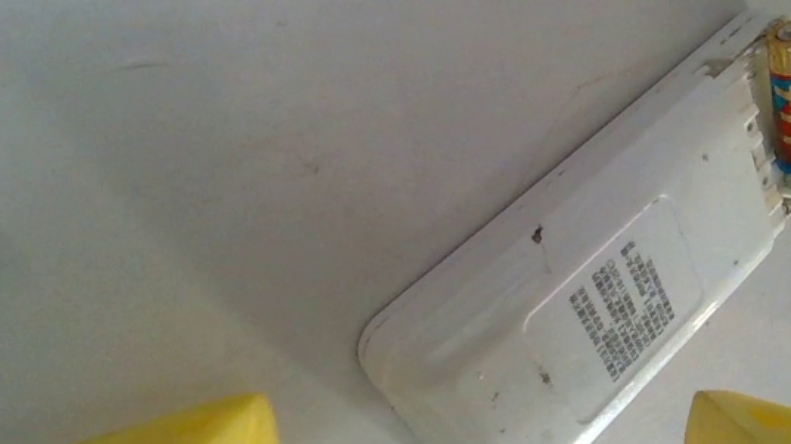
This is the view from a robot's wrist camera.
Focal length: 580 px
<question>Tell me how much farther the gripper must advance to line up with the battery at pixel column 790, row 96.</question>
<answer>6.0 cm.</answer>
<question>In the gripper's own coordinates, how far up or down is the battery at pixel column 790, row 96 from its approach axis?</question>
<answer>3.8 cm up.</answer>
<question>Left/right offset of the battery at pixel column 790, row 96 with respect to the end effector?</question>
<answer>7.0 cm right.</answer>
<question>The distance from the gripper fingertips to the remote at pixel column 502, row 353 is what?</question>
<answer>1.4 cm.</answer>
